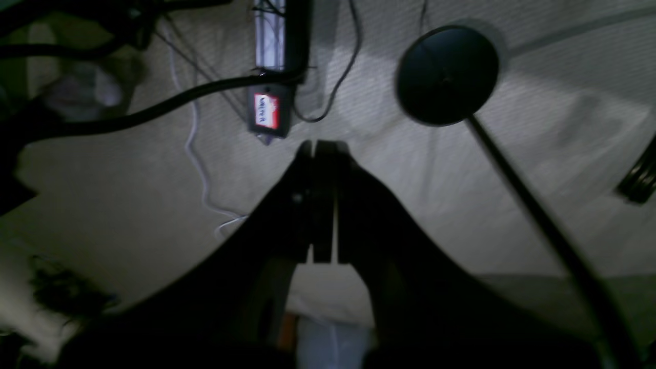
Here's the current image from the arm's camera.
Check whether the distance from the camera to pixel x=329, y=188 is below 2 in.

No.

